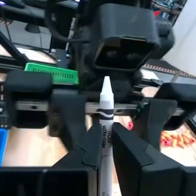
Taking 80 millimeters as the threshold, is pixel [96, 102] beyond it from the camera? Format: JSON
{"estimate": true}
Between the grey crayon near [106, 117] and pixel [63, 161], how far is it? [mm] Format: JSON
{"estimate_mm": 47}
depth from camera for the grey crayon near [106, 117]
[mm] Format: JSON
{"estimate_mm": 102}
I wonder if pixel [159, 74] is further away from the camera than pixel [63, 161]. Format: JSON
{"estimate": true}
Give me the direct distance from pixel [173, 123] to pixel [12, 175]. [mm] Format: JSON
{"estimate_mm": 200}
